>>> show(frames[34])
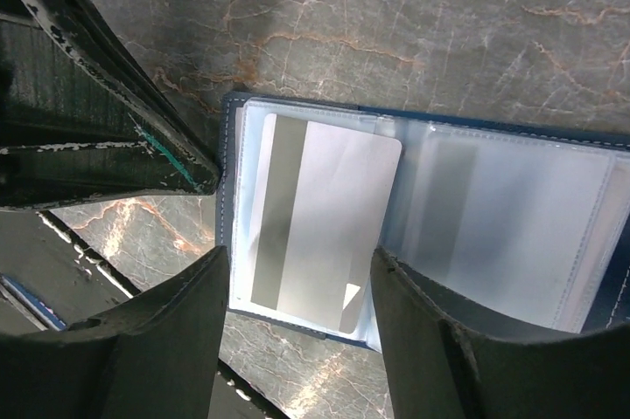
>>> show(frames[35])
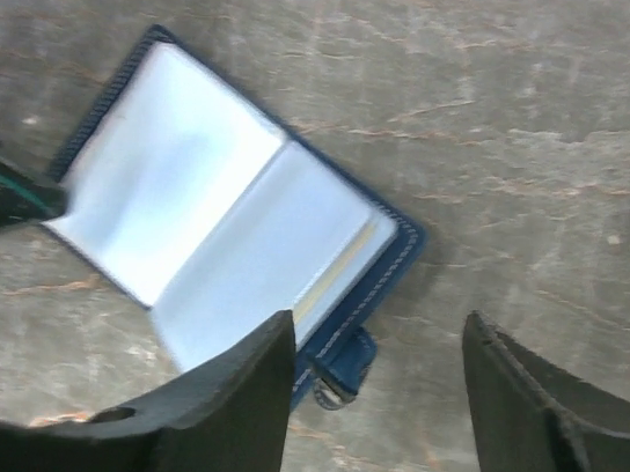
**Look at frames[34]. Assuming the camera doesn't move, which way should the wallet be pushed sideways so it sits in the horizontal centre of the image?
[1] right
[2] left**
[2]

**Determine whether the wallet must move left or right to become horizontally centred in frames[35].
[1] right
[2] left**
[1]

